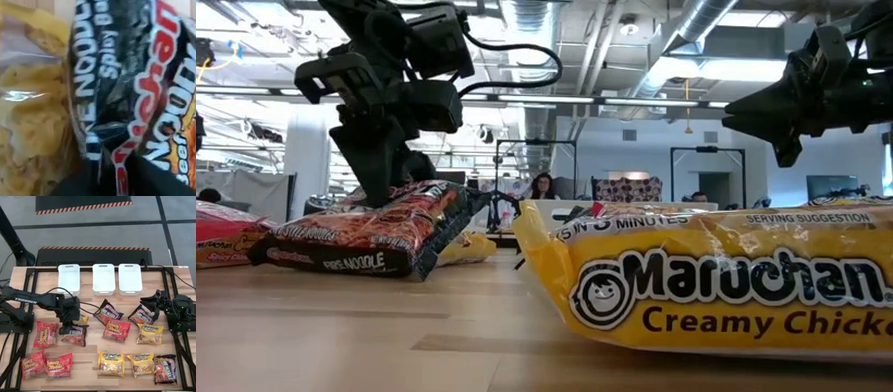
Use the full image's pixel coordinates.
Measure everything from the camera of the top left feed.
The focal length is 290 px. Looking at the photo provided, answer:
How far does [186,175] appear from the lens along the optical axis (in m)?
0.112

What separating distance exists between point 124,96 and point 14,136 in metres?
0.047

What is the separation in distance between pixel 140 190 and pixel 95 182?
0.016 meters

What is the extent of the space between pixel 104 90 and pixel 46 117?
0.121 feet

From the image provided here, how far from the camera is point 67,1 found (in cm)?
15.9

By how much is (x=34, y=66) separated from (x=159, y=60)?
53 mm

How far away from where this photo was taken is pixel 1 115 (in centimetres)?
10.9

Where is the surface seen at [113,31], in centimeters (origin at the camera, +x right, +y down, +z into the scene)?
(0.5, -2.1, 9.3)

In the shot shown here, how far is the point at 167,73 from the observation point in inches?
3.89

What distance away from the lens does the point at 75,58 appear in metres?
0.094

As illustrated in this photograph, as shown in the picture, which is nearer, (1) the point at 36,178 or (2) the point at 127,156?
(2) the point at 127,156

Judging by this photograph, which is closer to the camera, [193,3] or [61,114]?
[61,114]

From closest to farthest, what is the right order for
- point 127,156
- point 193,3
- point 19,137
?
1. point 127,156
2. point 19,137
3. point 193,3

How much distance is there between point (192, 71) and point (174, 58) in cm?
1.2

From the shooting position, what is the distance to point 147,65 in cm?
9.3

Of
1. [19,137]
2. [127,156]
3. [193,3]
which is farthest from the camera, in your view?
[193,3]

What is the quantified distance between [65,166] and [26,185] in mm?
18

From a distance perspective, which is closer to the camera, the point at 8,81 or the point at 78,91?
the point at 78,91

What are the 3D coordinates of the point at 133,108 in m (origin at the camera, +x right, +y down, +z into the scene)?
(0.011, 0.003, 0.090)

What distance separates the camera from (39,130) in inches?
4.45

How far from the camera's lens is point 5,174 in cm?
10.4

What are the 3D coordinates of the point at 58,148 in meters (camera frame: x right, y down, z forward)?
(-0.016, 0.021, 0.116)

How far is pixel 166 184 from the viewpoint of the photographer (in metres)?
0.079
